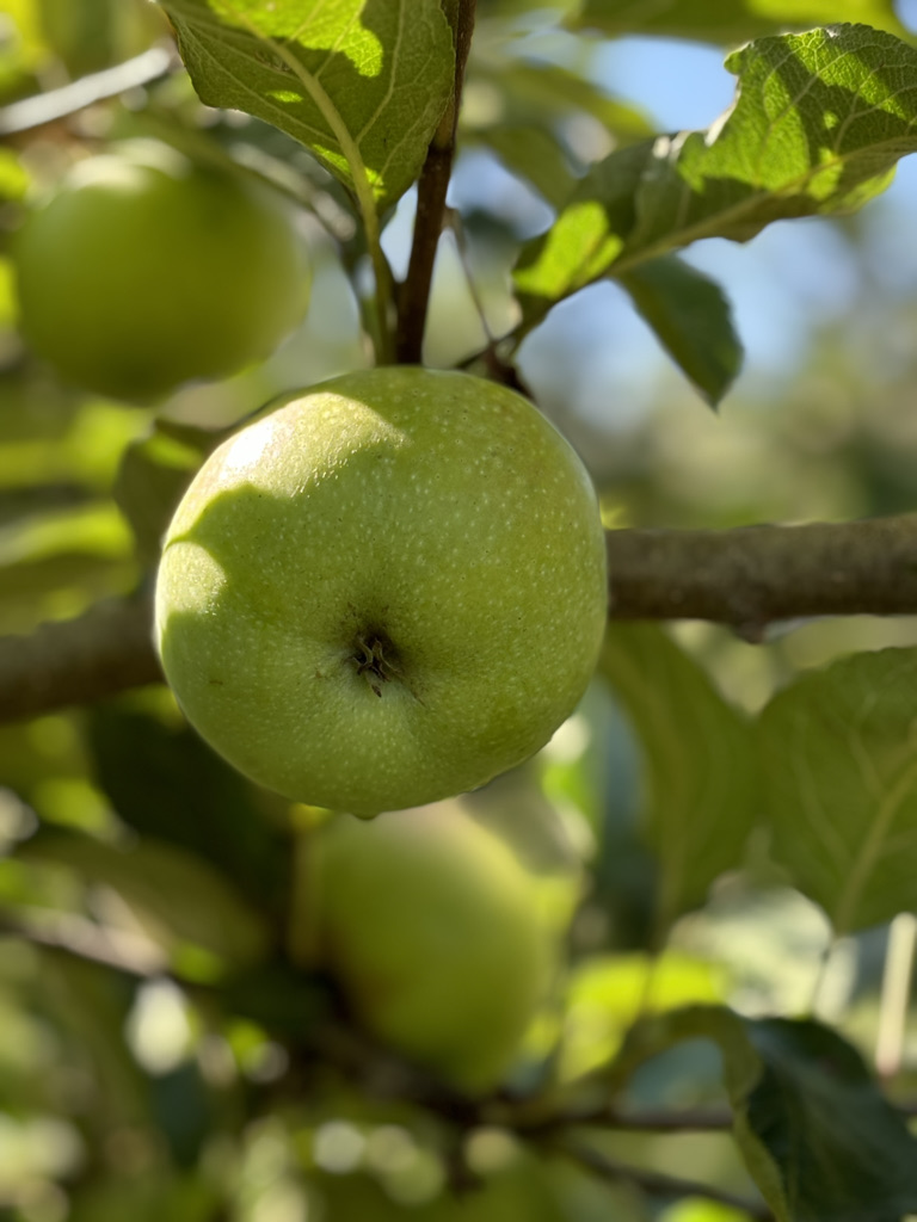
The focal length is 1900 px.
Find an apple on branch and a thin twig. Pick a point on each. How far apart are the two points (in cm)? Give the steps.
Apple on branch: at (383, 588), depth ≈ 29.3 cm
Thin twig: at (627, 1119), depth ≈ 42.7 cm
Offset in the image plane ≈ 12.8 cm
Depth offset = 42.7 − 29.3 = 13.4 cm
Straight-line distance = √(offset in the image plane² + depth offset²) = √(12.8² + 13.4²) = 18.5 cm
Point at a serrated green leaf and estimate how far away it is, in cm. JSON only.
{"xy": [684, 761], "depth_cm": 41.1}
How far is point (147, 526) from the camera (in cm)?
39.9
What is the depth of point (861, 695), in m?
0.358
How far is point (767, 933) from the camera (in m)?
0.529
